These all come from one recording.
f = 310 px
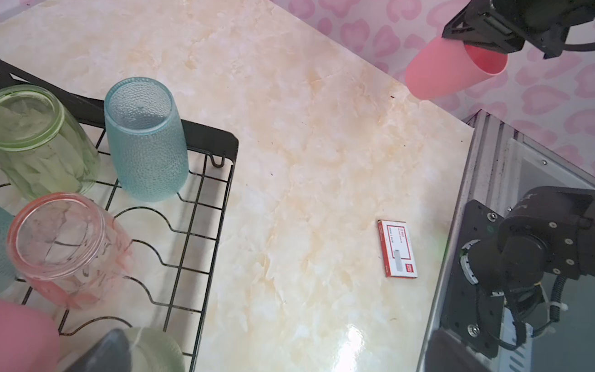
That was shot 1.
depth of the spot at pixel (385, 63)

It's 25.6 inches away.

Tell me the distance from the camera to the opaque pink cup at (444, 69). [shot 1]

Roughly 15.2 inches from the viewpoint.

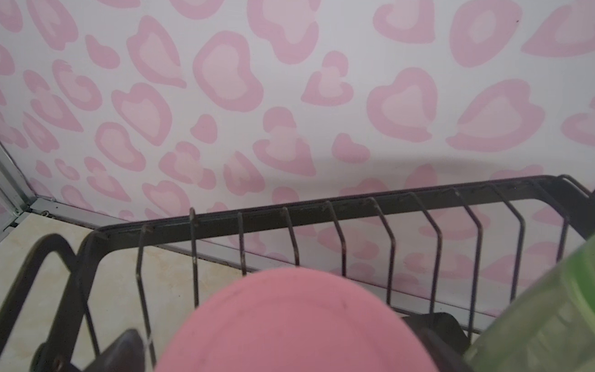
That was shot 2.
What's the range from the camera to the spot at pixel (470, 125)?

Somewhere near 10.4 inches.

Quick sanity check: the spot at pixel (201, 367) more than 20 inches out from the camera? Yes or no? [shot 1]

No

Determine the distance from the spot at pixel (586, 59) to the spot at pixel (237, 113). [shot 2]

Somewhere around 10.7 inches.

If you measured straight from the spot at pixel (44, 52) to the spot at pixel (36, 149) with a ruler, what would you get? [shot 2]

Estimated: 7.2 inches.

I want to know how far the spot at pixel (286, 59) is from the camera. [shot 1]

Maybe 21.0 inches.

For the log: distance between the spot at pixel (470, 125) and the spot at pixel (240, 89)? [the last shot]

Somewhere around 8.0 inches.

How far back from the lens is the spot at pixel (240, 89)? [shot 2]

11.3 inches.

